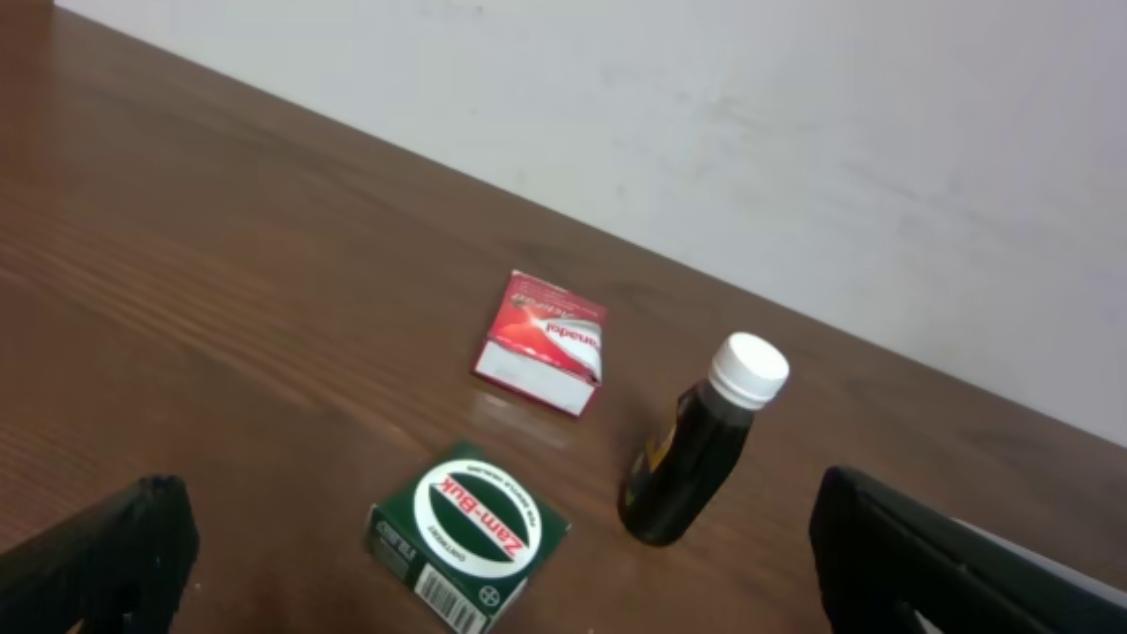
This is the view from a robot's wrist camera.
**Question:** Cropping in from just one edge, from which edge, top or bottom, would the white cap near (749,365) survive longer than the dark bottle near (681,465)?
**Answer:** Bottom

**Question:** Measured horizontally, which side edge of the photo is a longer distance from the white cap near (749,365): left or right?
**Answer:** Left

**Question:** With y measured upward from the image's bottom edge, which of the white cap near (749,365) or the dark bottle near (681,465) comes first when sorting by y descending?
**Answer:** The white cap

